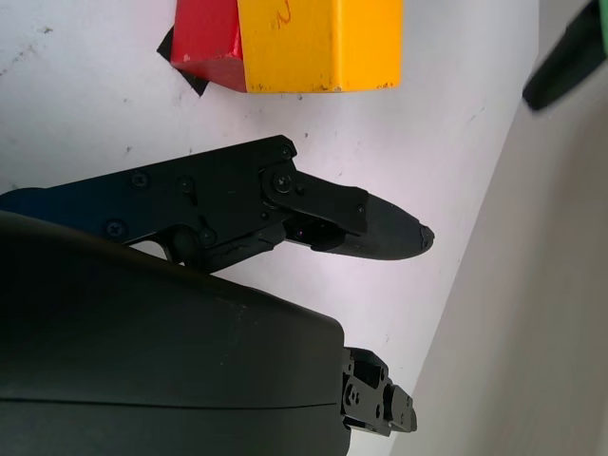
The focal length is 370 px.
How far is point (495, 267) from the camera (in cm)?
82.9
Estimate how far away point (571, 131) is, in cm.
96.9
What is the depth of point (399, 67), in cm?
14.7
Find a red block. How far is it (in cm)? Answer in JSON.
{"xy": [207, 49], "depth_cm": 15.0}
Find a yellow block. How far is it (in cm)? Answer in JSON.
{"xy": [302, 45], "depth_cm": 12.4}
